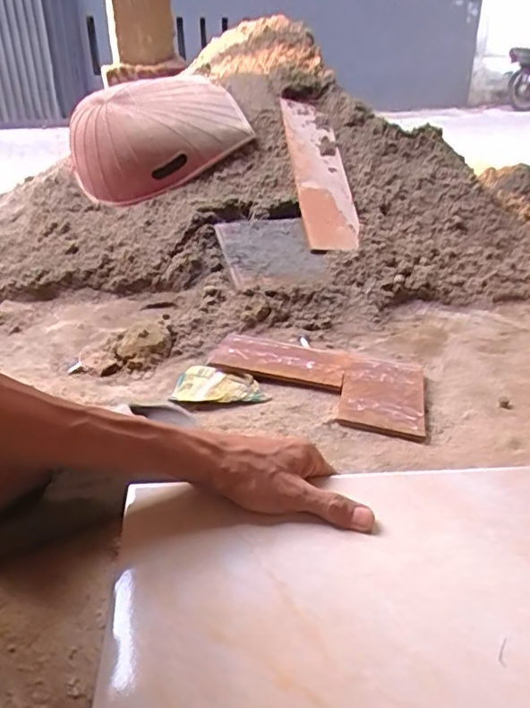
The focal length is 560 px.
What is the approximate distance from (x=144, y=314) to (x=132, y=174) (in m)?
0.356

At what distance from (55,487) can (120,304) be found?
1.828ft

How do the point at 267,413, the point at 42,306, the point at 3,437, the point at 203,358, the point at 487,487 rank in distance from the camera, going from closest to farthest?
the point at 3,437, the point at 487,487, the point at 267,413, the point at 203,358, the point at 42,306

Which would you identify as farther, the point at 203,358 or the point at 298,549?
the point at 203,358

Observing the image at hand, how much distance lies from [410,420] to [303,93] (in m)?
0.890

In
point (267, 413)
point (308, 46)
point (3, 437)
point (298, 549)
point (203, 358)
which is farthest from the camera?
point (308, 46)

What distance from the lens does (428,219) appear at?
113.4 centimetres

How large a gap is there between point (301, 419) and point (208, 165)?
0.666 metres

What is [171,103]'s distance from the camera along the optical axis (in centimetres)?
119.2

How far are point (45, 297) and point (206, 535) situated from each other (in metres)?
0.779

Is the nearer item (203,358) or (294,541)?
(294,541)

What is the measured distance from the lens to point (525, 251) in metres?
1.183

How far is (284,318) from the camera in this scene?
928 mm

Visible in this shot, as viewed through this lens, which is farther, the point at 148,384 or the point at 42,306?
the point at 42,306

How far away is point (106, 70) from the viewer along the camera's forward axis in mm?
2100

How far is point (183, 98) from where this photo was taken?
1.205 meters

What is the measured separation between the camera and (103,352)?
2.903 ft

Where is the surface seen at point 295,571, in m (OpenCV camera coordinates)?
(0.023, 0.163, 0.419)

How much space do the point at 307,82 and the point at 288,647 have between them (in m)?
1.235

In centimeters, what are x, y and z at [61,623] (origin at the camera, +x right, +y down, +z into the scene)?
(-17.2, 22.8, 47.2)

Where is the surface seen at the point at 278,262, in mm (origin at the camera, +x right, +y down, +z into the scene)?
(25, -168, 1020)

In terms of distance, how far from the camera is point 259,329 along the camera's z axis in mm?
908

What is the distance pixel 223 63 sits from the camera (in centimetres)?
138.3
